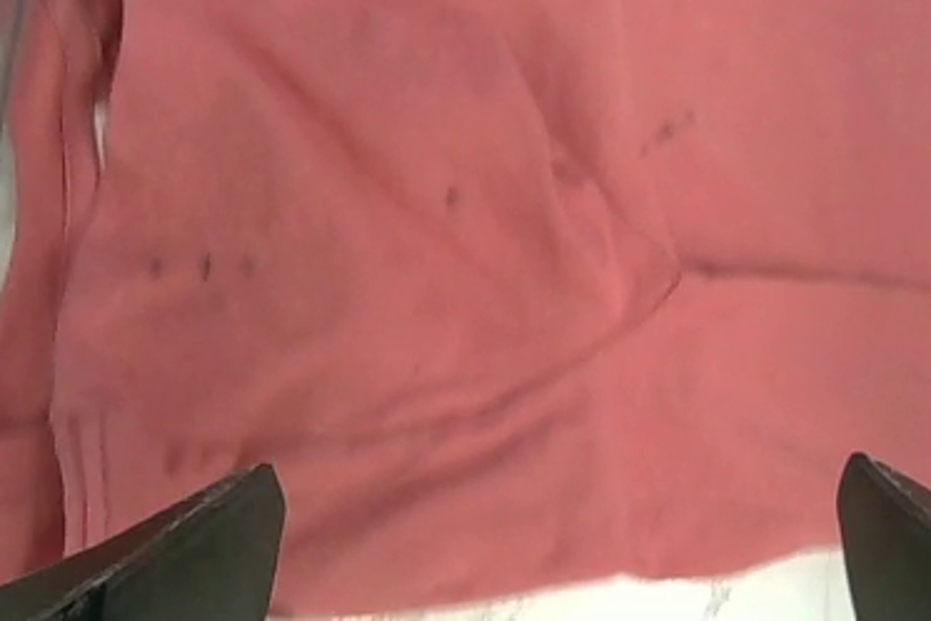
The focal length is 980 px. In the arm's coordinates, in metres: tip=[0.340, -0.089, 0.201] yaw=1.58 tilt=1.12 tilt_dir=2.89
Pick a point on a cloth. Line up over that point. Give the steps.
Cloth: pixel (605, 155)
Going straight down, the gripper lands at: (281, 515)
Error right in the image ≈ 0.115 m
Error up in the image ≈ 0.139 m
Image right, in the arm's axes = (cos(yaw), sin(yaw)) = (cos(1.58), sin(1.58)) = (-0.009, 1.000)
Image up, in the arm's axes = (-sin(yaw), cos(yaw)) = (-1.000, -0.009)
Move = error right · image right + error up · image up = 0.115 · (-0.009, 1.000) + 0.139 · (-1.000, -0.009) = (-0.140, 0.114) m
Goal = tip + move = (0.340, -0.089) + (-0.140, 0.114) = (0.200, 0.025) m
Length of the move = √((-0.140)² + 0.114²) = 0.181 m
Lined up before the move (within 0.02 m)? 0.181 ≥ 0.02, so no
